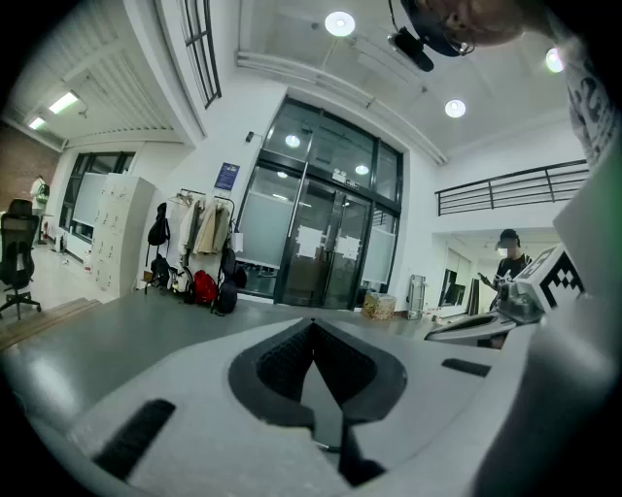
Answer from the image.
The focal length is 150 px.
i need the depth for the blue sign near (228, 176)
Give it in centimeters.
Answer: Around 209 cm.
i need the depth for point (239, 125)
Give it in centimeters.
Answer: Around 210 cm.
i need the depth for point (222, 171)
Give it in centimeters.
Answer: Around 205 cm.
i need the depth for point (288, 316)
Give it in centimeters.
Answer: Around 217 cm.
